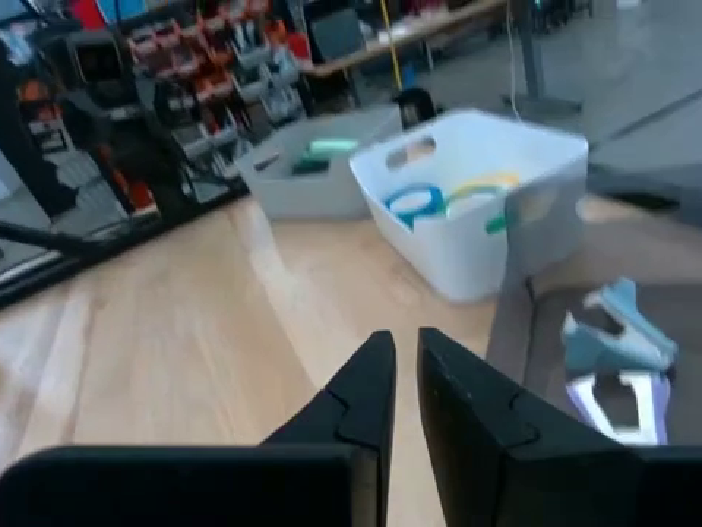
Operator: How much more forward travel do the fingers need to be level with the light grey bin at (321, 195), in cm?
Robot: 44.1
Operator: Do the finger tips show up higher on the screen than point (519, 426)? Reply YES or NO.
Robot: YES
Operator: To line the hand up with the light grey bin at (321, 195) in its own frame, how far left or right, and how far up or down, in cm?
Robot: left: 5.2 and down: 6.0
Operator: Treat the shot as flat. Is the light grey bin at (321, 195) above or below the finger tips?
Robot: above
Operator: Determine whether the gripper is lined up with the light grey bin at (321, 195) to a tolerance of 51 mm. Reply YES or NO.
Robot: NO
